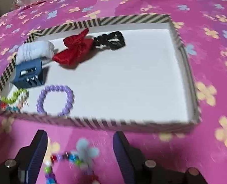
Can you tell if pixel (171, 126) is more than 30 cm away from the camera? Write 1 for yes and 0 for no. 0
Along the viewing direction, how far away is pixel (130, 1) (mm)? 374 mm
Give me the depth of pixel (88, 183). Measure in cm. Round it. 15 cm
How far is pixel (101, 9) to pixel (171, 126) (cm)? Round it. 35 cm
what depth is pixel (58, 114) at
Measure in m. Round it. 0.22 m
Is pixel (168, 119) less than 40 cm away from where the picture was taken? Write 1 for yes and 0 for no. 1
